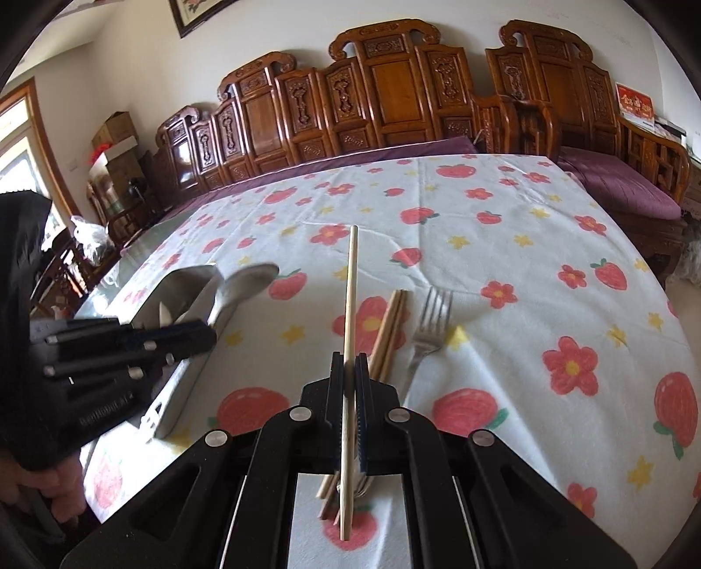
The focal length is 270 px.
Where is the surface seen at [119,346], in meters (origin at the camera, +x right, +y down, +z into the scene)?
(-0.130, 0.029, 0.110)

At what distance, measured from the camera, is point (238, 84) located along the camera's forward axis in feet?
3.436

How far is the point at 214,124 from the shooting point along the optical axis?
48.28 inches

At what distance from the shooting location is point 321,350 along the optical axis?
9.11 inches

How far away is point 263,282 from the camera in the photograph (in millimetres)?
178

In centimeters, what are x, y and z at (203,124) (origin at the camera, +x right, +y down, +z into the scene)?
(-89.6, -105.8, 123.6)

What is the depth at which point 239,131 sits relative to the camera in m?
1.216

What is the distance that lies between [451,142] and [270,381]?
3.603ft

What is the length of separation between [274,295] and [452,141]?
102.5 cm

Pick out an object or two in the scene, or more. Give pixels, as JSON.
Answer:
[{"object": "pale chopstick", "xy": [351, 289]}]

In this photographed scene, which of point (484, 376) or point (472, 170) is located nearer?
point (484, 376)

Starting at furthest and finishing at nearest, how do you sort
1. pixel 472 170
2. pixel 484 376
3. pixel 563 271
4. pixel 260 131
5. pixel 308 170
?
1. pixel 260 131
2. pixel 308 170
3. pixel 472 170
4. pixel 563 271
5. pixel 484 376

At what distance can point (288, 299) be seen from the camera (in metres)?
0.293

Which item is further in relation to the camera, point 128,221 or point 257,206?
point 128,221

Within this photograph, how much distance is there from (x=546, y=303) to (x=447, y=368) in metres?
0.117

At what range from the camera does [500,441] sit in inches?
2.42

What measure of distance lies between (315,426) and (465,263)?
0.791 feet

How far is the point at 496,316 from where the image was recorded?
0.207 meters
